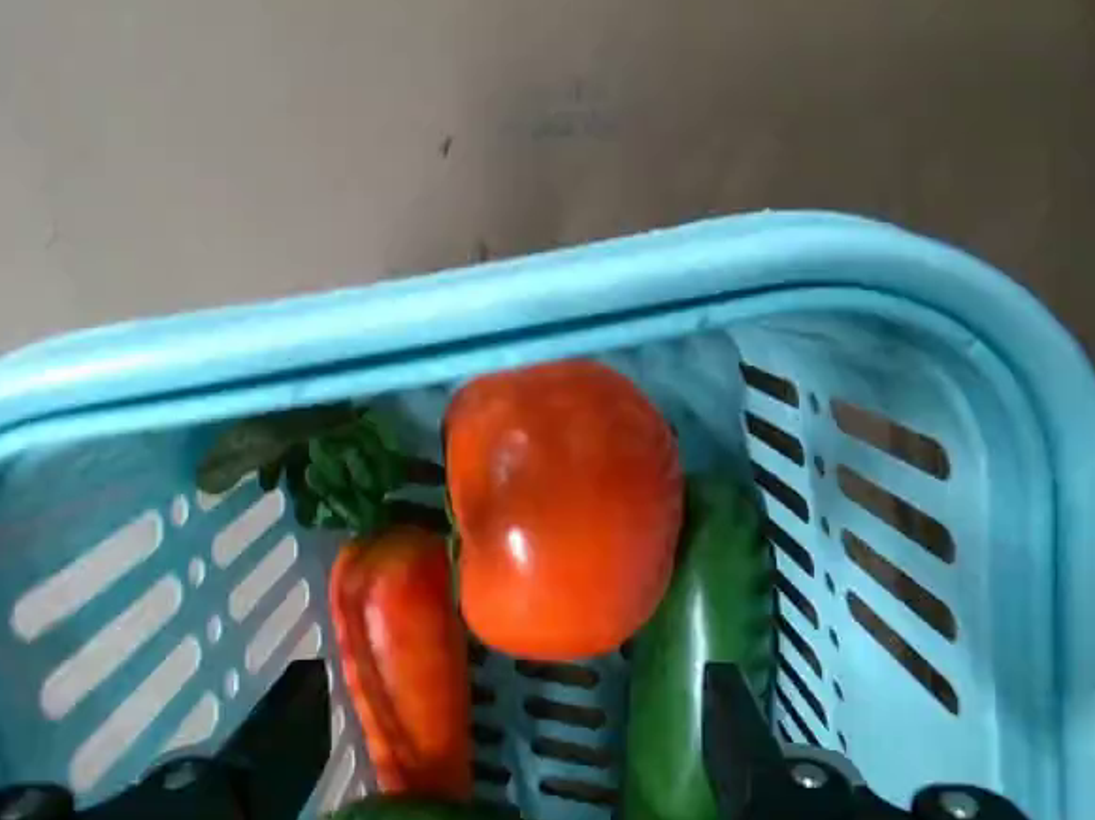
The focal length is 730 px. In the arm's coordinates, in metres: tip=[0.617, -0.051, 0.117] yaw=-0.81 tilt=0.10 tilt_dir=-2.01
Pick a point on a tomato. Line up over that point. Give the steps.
Tomato: pixel (562, 513)
Spot straight below the gripper: (523, 595)
Gap right in the image ~ 0.011 m
Gap up in the image ~ 0.023 m
Image right, in the arm's axes = (cos(yaw), sin(yaw)) = (cos(-0.81), sin(-0.81)) = (0.689, -0.724)
Image up, in the arm's axes = (-sin(yaw), cos(yaw)) = (0.724, 0.689)
Move = gap right * image right + gap up * image up = 0.011 * (0.689, -0.724) + 0.023 * (0.724, 0.689) = (0.024, 0.008) m
Target = tip + move = (0.617, -0.051) + (0.024, 0.008) = (0.641, -0.043) m
Distance to move = sqrt(0.024**2 + 0.008**2) = 0.025 m
Lined up before moving (within 0.02 m)? 0.025 >= 0.02, so no
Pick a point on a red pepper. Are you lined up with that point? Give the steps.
Red pepper: pixel (402, 653)
Spot straight below the gripper: (523, 595)
Gap right in the image ~ -0.039 m
Gap up in the image ~ -0.034 m
Image right, in the arm's axes = (cos(yaw), sin(yaw)) = (cos(-0.81), sin(-0.81)) = (0.689, -0.724)
Image up, in the arm's axes = (-sin(yaw), cos(yaw)) = (0.724, 0.689)
Move = gap right * image right + gap up * image up = -0.039 * (0.689, -0.724) + (-0.034) * (0.724, 0.689) = (-0.051, 0.005) m
Target = tip + move = (0.617, -0.051) + (-0.051, 0.005) = (0.566, -0.046) m
Distance to move = sqrt((-0.051)**2 + 0.005**2) = 0.051 m
Lined up (within 0.02 m)? 0.051 >= 0.02, so no
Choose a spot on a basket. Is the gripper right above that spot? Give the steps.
Basket: pixel (519, 300)
Spot straight below the gripper: (523, 595)
Gap right in the image ~ 0.002 m
Gap up in the image ~ 0.081 m
Image right, in the arm's axes = (cos(yaw), sin(yaw)) = (cos(-0.81), sin(-0.81)) = (0.689, -0.724)
Image up, in the arm's axes = (-sin(yaw), cos(yaw)) = (0.724, 0.689)
Move = gap right * image right + gap up * image up = 0.002 * (0.689, -0.724) + 0.081 * (0.724, 0.689) = (0.060, 0.054) m
Target = tip + move = (0.617, -0.051) + (0.060, 0.054) = (0.677, 0.003) m
Distance to move = sqrt(0.060**2 + 0.054**2) = 0.081 m
Lined up (within 0.02 m)? 0.081 >= 0.02, so no
